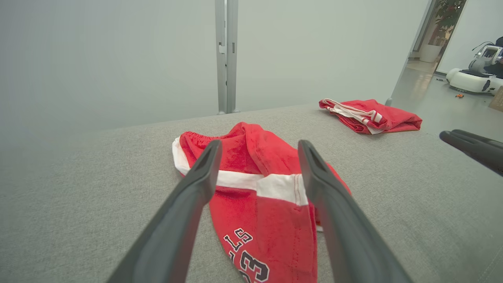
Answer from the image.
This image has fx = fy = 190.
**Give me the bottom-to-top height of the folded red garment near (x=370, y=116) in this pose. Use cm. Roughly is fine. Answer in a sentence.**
The folded red garment near (x=370, y=116) rises 6 cm from the table.

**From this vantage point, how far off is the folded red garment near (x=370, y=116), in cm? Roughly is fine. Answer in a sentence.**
From the viewpoint of this photo, the folded red garment near (x=370, y=116) is 41 cm away.

